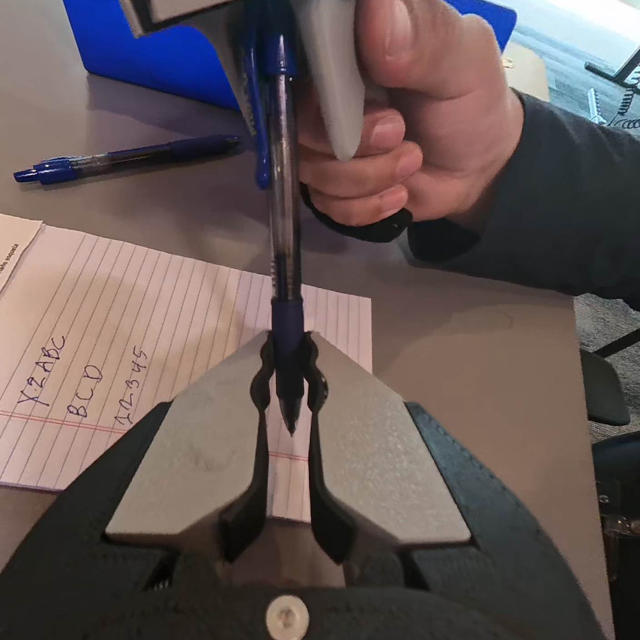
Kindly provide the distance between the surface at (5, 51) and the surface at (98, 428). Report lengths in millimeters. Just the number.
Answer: 290
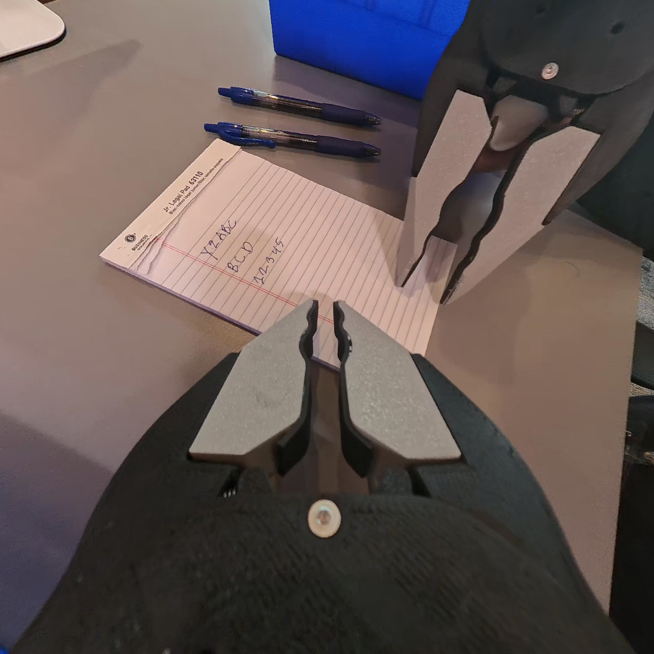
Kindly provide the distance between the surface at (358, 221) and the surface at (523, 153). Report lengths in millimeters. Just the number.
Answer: 102
